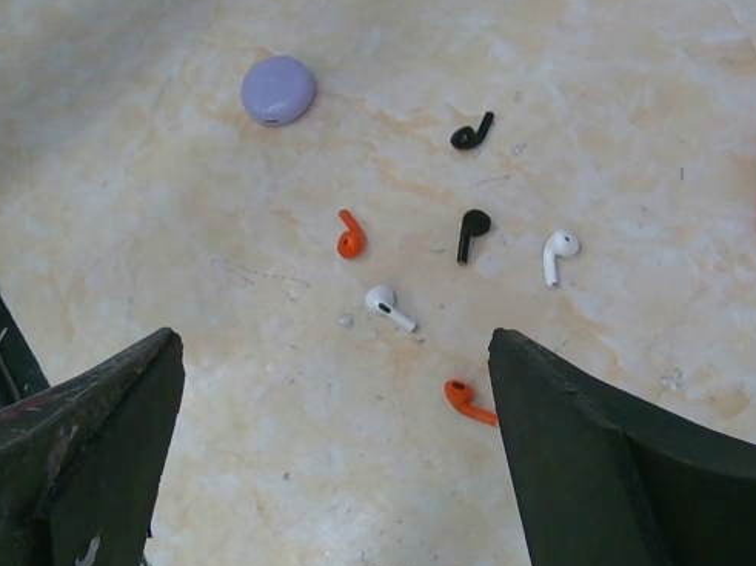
### How big is the sideways gap from the hand to the white earbud located at (562, 245), and which way?
[A] 11.6 cm to the left
[B] 11.6 cm to the right
B

